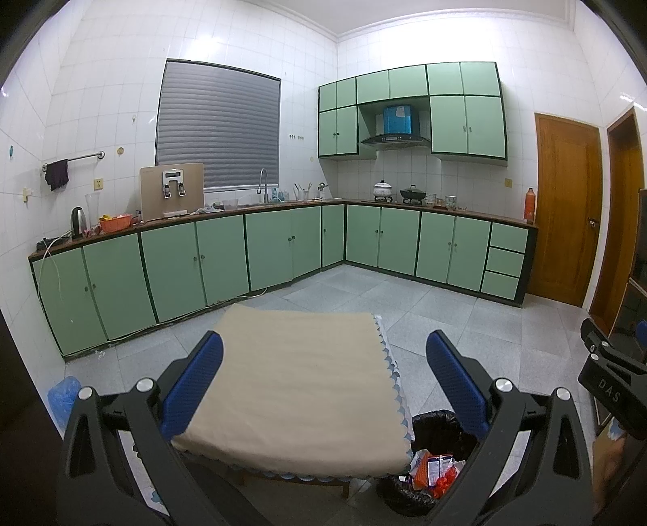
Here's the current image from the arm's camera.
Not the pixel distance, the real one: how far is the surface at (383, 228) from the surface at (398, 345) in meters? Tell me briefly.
The distance is about 1.50 metres.
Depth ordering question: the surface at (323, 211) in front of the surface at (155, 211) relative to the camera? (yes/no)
No.
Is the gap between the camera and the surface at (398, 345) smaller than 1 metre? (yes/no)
No.
